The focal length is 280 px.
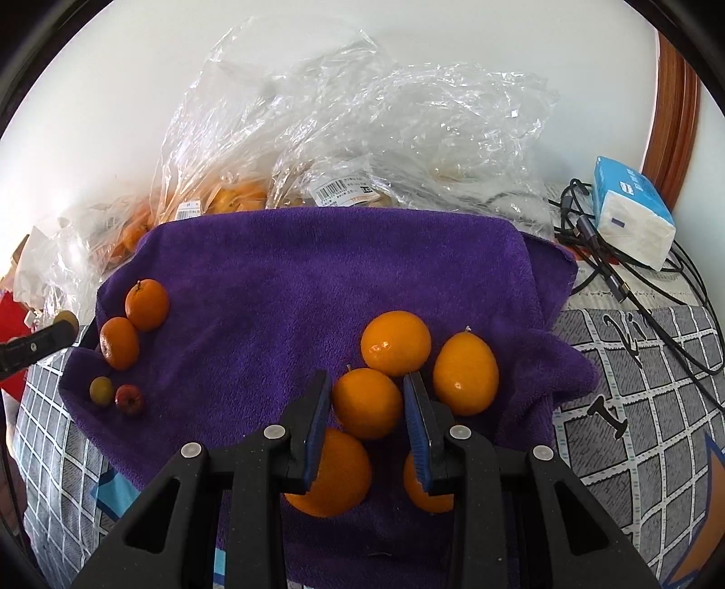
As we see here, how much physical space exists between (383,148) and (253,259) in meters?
0.146

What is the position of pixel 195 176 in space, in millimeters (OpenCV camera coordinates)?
(-198, -152, 251)

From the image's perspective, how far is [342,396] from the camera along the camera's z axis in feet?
0.356

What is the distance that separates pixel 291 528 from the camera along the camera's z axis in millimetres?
95

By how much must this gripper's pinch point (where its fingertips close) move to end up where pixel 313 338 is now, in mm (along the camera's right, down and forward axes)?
(-32, -19, 28)

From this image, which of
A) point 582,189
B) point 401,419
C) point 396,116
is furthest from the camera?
point 582,189

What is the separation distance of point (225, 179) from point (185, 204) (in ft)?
0.179

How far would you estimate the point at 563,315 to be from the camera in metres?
0.148

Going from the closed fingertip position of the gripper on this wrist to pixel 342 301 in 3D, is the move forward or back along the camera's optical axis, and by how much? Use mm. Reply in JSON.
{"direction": "forward", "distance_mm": 43}

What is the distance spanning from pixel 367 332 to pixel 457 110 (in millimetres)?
199

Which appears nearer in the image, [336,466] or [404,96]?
[336,466]

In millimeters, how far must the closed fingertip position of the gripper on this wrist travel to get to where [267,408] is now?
56

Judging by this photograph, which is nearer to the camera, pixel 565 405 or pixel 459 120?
pixel 565 405

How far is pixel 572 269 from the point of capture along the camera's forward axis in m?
0.154

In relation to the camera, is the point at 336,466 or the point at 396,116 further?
the point at 396,116

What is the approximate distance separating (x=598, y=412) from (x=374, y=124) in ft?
0.895

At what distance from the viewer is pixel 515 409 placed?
0.329 ft

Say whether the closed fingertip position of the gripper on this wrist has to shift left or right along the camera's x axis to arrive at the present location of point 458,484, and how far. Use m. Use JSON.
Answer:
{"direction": "right", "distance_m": 0.024}

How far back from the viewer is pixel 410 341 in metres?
0.123

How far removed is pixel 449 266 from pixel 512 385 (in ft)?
0.293

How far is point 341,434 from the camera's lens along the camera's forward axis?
0.340 feet

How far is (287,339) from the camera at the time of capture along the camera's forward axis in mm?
159

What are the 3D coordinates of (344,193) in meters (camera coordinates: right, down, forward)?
(-0.019, -0.091, 0.206)

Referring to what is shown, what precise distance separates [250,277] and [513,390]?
0.617 ft

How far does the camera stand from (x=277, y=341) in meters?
0.159

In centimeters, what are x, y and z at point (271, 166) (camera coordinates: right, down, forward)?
(-10.1, -14.9, 25.3)

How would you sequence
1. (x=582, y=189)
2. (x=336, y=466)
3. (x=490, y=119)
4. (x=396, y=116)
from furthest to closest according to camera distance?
1. (x=582, y=189)
2. (x=396, y=116)
3. (x=490, y=119)
4. (x=336, y=466)
